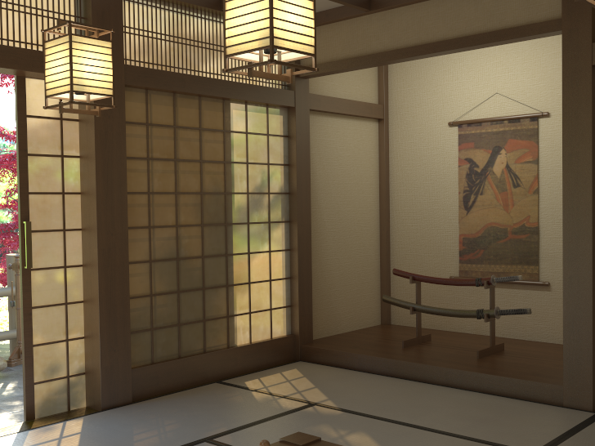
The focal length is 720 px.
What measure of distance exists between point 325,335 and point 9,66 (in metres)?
3.73

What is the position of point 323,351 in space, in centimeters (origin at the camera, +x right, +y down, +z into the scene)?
(22, 111, 623)

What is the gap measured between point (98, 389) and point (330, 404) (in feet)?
5.18

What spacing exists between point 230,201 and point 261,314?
1.03 meters

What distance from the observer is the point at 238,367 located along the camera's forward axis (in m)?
5.87

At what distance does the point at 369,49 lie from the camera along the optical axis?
19.3ft

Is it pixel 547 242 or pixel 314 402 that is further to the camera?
pixel 547 242

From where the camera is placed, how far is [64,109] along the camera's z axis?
3.14 metres

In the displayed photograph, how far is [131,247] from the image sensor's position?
5.13 m

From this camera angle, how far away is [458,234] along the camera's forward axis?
6.93 meters

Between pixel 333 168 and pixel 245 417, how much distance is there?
290cm

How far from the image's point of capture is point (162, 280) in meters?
5.35

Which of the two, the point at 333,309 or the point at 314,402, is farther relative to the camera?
the point at 333,309

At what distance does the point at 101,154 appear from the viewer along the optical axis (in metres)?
4.84

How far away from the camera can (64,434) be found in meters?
4.31

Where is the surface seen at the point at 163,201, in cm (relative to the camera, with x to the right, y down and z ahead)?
(-99, -16, 536)

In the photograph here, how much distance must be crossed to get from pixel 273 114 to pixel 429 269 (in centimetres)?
223

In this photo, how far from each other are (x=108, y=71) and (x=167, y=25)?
2333 millimetres

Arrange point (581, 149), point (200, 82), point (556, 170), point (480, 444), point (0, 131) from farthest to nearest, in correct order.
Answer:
point (0, 131) → point (556, 170) → point (200, 82) → point (581, 149) → point (480, 444)

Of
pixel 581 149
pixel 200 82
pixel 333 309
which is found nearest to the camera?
pixel 581 149

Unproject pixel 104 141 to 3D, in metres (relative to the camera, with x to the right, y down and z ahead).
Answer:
(-1.31, -0.55, 4.85)

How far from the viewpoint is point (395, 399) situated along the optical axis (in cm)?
507

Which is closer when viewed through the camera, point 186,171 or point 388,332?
point 186,171
